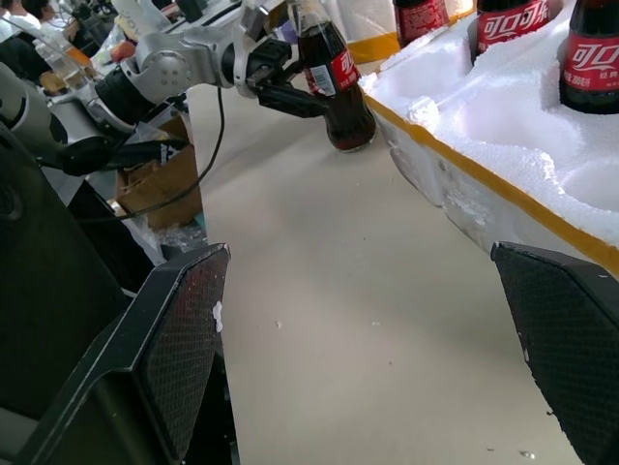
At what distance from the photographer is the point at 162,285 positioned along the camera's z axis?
0.234 feet

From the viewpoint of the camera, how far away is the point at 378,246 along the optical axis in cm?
32.3

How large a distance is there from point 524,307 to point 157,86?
0.45 m

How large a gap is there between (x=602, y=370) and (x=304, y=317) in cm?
25.5

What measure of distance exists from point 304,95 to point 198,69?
0.426ft

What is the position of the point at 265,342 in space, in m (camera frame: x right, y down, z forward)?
(-0.033, 0.090, 0.308)

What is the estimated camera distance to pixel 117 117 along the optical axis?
44.2 centimetres

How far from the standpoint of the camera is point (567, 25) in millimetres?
251

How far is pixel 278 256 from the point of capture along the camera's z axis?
36.9cm

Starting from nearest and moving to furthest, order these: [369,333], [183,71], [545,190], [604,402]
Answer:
[604,402]
[545,190]
[369,333]
[183,71]

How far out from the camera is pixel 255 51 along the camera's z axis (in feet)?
1.32

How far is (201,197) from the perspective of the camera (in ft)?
1.67

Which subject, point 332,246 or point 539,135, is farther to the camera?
point 332,246

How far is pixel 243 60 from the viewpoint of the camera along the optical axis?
0.40m

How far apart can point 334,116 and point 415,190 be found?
0.12m

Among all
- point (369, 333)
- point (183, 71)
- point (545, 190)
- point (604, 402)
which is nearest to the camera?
point (604, 402)

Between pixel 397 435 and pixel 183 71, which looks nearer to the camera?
pixel 397 435

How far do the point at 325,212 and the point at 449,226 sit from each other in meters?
0.12

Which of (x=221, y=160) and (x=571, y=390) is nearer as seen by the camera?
(x=571, y=390)

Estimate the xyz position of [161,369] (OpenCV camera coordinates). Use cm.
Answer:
(-2.3, 2.2, 6.1)

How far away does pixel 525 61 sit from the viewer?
0.837ft

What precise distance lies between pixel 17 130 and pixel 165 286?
400 millimetres

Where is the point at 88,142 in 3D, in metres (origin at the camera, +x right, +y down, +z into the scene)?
(-0.249, -0.101, 0.432)
